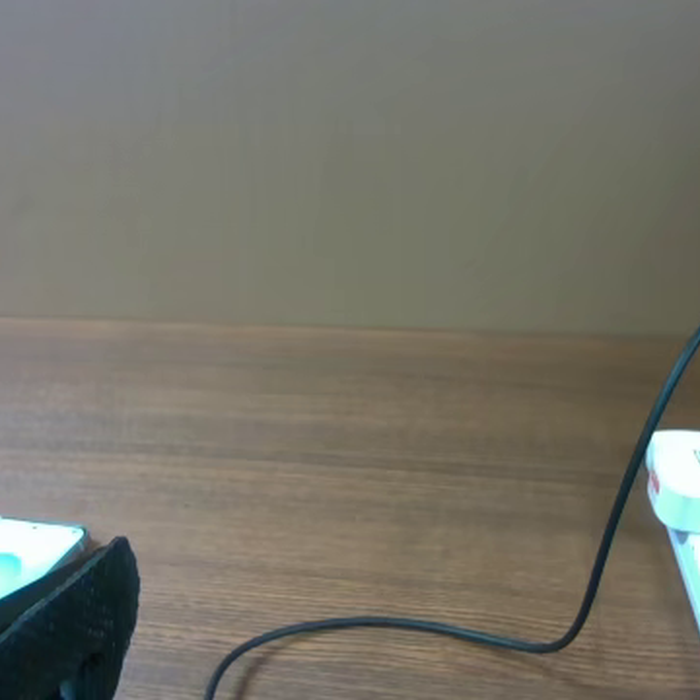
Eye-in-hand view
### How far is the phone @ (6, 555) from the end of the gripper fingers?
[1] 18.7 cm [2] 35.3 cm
[2] 35.3 cm

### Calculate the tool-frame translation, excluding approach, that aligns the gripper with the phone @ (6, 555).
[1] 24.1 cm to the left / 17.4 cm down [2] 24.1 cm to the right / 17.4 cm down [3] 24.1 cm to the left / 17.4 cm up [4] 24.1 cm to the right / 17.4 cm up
[1] 24.1 cm to the left / 17.4 cm down

